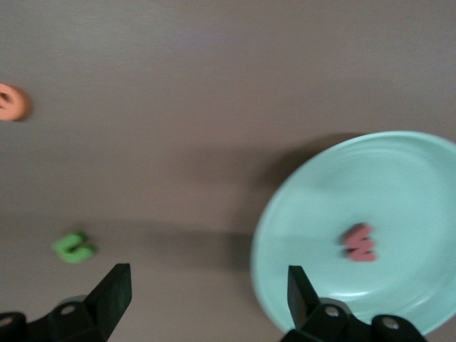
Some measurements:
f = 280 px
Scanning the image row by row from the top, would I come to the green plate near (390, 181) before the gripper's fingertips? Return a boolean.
true
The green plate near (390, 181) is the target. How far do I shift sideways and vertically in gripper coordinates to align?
143 millimeters to the right, then 45 millimeters up
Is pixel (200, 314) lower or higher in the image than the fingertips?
lower
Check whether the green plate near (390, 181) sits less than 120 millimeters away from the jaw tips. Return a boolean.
false
